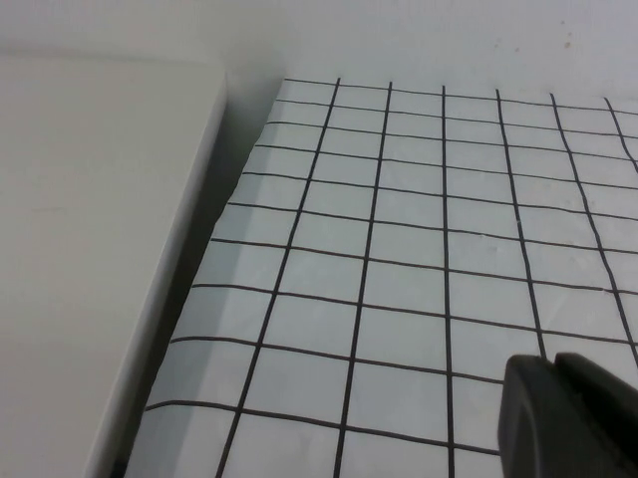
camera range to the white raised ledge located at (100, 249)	36.5 centimetres
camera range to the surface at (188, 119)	49.9 centimetres
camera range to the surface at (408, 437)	26.7 centimetres
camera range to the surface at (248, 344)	30.6 centimetres
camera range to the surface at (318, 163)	44.7 centimetres
